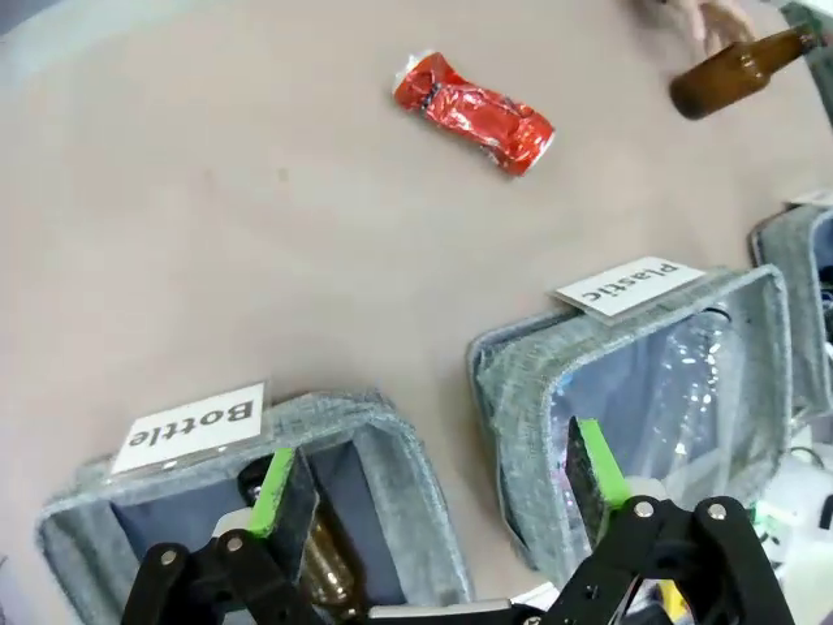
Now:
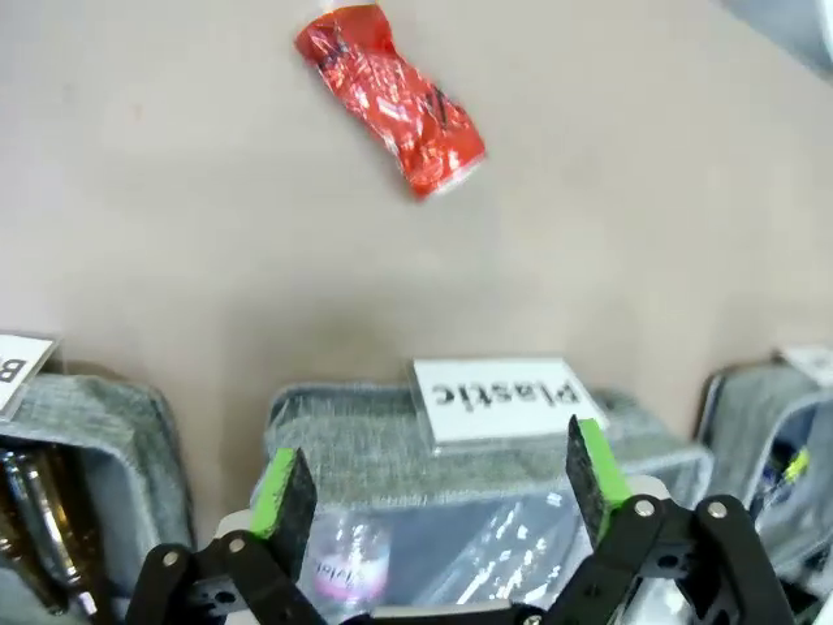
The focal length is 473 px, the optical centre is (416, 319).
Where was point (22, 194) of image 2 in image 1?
[196, 270]
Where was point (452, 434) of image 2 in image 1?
[616, 310]
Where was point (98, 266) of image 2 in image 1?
[293, 304]
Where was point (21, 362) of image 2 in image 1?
[247, 403]
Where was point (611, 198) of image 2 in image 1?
[627, 133]
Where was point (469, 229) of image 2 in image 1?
[552, 185]
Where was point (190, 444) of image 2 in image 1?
[415, 424]
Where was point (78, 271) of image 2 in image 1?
[276, 314]
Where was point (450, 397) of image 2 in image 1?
[598, 295]
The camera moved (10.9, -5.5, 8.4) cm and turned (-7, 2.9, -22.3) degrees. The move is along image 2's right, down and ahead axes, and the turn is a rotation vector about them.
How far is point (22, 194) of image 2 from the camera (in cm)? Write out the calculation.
In image 1: (196, 270)
Lens distortion: too large to triangulate
Depth by eye ≈ 22.2 cm
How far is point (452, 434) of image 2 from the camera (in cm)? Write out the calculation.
In image 1: (616, 310)
Lens distortion: too large to triangulate
Depth by eye ≈ 24.8 cm
